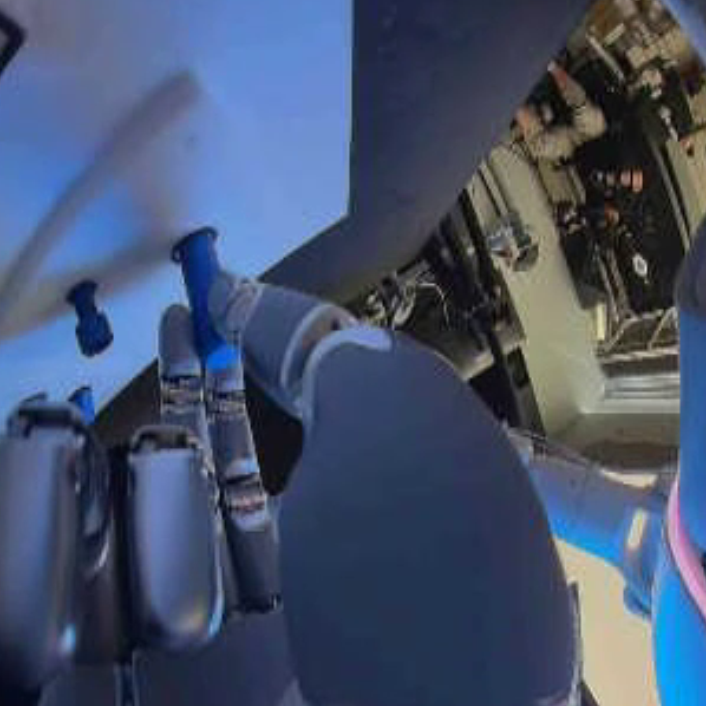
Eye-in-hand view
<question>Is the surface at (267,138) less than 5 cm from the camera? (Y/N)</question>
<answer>N.</answer>
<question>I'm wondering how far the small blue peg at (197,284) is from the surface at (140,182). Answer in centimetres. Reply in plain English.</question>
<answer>Measured in 3D, the distance from the surface at (140,182) to the small blue peg at (197,284) is 4 cm.</answer>
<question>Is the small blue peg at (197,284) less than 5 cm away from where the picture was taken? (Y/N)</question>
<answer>N.</answer>
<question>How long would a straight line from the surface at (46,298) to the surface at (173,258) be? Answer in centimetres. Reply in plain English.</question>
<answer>The straight-line distance between the surface at (46,298) and the surface at (173,258) is 6 cm.</answer>
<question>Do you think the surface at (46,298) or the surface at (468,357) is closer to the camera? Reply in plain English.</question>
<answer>Between the surface at (46,298) and the surface at (468,357), the one more in the foreground is the surface at (46,298).</answer>
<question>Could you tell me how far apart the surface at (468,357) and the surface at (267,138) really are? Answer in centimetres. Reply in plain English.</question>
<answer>The real-world distance between the surface at (468,357) and the surface at (267,138) is approximately 153 cm.</answer>
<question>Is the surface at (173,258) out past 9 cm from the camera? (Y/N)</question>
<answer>Y.</answer>
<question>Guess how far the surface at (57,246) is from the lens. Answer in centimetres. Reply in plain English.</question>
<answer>The distance between the lens and the surface at (57,246) is 7 cm.</answer>
